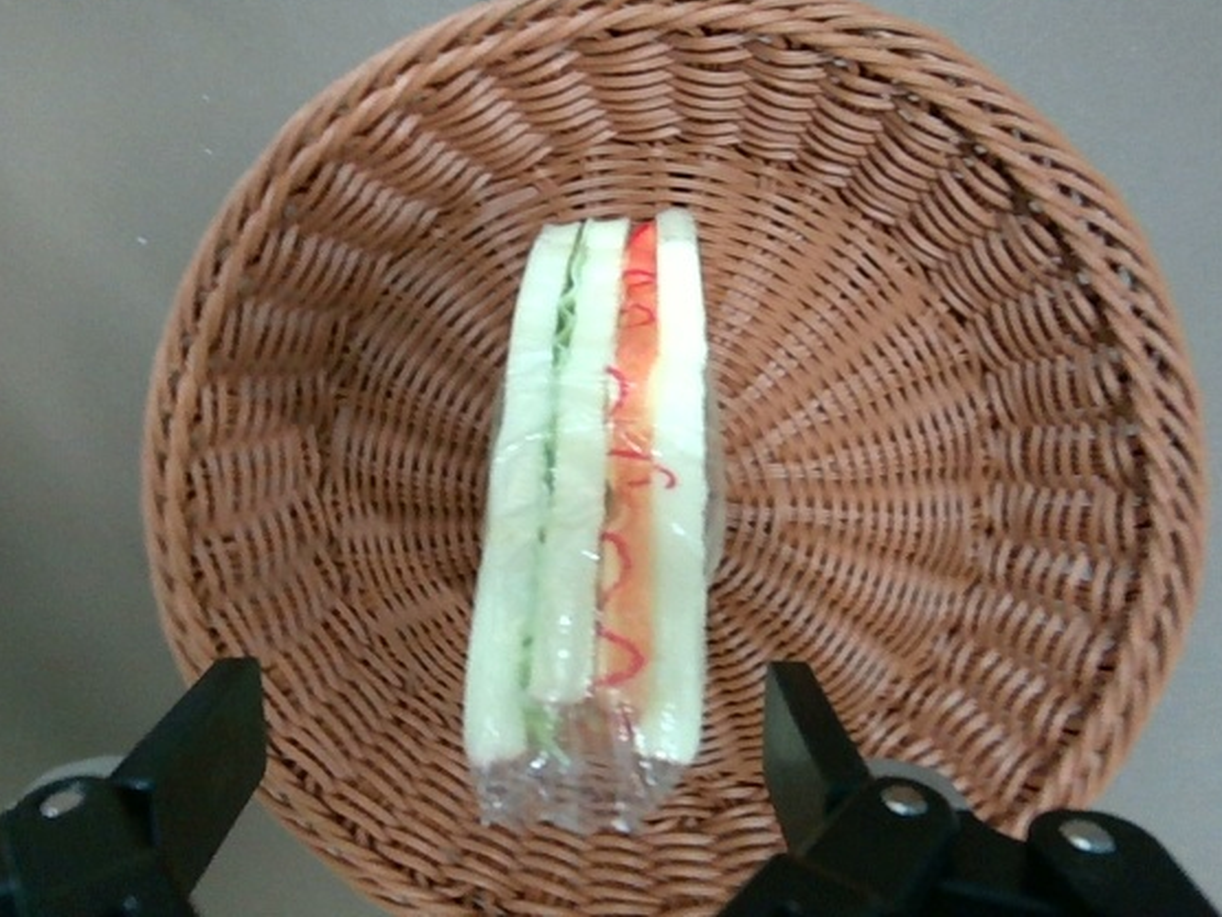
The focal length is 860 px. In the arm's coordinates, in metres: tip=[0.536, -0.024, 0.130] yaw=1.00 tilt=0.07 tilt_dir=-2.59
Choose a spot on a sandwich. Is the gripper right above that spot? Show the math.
Sandwich: pixel (601, 522)
Spot straight below the gripper: (526, 653)
Offset right in the image ≈ 0.015 m
Offset up in the image ≈ 0.021 m
Image right, in the arm's axes = (cos(yaw), sin(yaw)) = (cos(1.00), sin(1.00)) = (0.540, 0.841)
Image up, in the arm's axes = (-sin(yaw), cos(yaw)) = (-0.841, 0.540)
Move = offset right × image right + offset up × image up = 0.015 × (0.540, 0.841) + 0.021 × (-0.841, 0.540) = (-0.010, 0.024) m
Goal = tip + move = (0.536, -0.024) + (-0.010, 0.024) = (0.526, 0.000) m
Distance to move = √((-0.010)² + 0.024²) = 0.026 m
Lined up (within 0.02 m)? 0.026 ≥ 0.02, so no
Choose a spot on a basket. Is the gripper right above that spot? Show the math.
Basket: pixel (315, 302)
Spot straight below the gripper: (526, 653)
Offset right in the image ≈ -0.075 m
Offset up in the image ≈ 0.069 m
Image right, in the arm's axes = (cos(yaw), sin(yaw)) = (cos(1.00), sin(1.00)) = (0.540, 0.841)
Image up, in the arm's axes = (-sin(yaw), cos(yaw)) = (-0.841, 0.540)
Move = offset right × image right + offset up × image up = -0.075 × (0.540, 0.841) + 0.069 × (-0.841, 0.540) = (-0.099, -0.026) m
Goal = tip + move = (0.536, -0.024) + (-0.099, -0.026) = (0.437, -0.050) m
Distance to move = √((-0.099)² + (-0.026)²) = 0.102 m
Lined up (within 0.02 m)? 0.102 ≥ 0.02, so no
